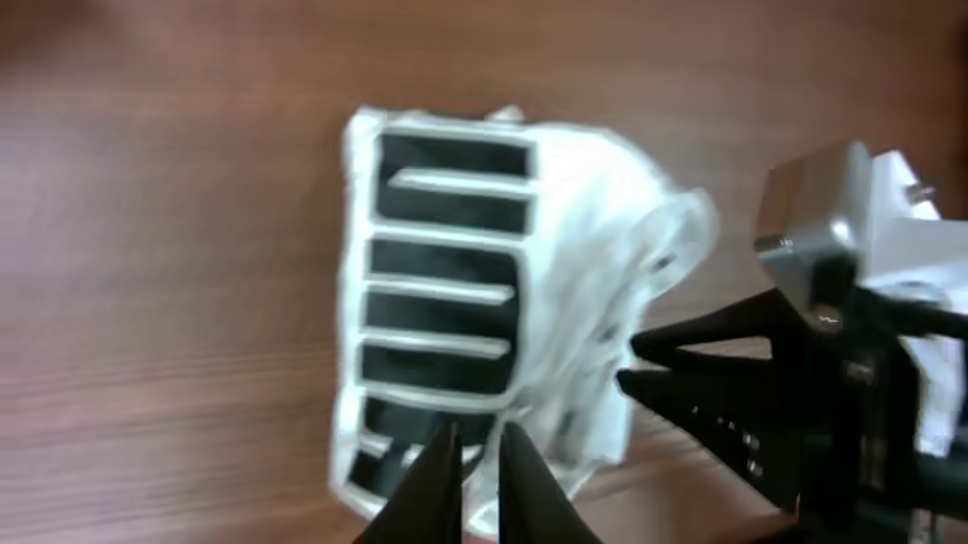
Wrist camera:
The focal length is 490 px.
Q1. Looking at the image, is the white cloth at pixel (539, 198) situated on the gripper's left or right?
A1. Right.

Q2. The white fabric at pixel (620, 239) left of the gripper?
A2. No.

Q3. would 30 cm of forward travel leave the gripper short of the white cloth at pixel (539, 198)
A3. No.

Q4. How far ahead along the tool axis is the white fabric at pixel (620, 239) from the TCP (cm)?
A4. Roughly 18.5 cm.

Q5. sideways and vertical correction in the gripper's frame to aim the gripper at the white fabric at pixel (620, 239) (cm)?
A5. Right by 7.6 cm, down by 3.2 cm.

